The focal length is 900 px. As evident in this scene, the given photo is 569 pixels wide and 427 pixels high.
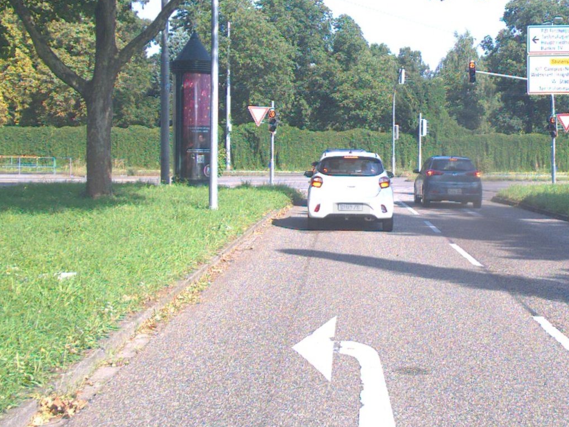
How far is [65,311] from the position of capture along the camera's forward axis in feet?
24.0

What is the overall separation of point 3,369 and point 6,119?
6537 centimetres

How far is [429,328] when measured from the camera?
7.85 meters

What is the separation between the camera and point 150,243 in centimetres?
1191

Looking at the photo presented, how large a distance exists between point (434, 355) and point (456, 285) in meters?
3.57

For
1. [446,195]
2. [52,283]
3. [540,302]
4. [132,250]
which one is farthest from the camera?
[446,195]

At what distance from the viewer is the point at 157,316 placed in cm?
827

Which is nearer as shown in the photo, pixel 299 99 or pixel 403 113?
pixel 403 113

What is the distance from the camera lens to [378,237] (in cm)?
1603

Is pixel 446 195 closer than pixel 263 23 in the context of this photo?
Yes

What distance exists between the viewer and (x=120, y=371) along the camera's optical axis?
20.9ft

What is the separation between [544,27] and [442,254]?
66.8ft

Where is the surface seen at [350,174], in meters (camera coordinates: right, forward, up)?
(1.26, 17.24, 0.70)

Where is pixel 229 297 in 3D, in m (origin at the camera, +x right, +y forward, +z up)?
(-0.56, 9.55, -0.83)

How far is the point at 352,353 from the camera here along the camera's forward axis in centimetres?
687

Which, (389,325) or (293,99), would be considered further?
(293,99)

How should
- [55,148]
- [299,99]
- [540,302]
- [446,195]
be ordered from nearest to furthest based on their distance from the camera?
[540,302]
[446,195]
[55,148]
[299,99]

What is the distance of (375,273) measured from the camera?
11402 millimetres

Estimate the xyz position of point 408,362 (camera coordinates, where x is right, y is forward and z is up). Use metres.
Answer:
(0.91, 6.60, -1.04)

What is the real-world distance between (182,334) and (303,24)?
228ft

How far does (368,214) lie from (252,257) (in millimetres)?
4384

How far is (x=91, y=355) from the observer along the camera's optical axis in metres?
6.45

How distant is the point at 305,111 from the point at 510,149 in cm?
1719
